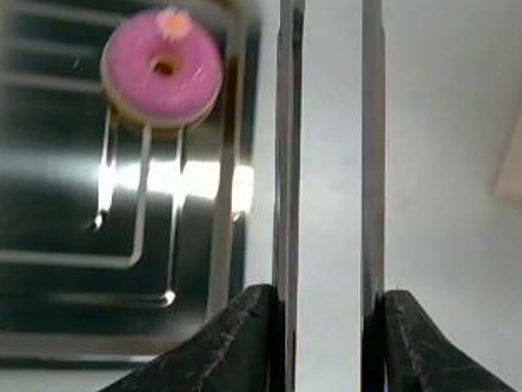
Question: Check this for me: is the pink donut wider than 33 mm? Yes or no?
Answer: yes

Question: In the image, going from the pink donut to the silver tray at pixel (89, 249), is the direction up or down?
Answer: down

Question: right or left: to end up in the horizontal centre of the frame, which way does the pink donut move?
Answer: right

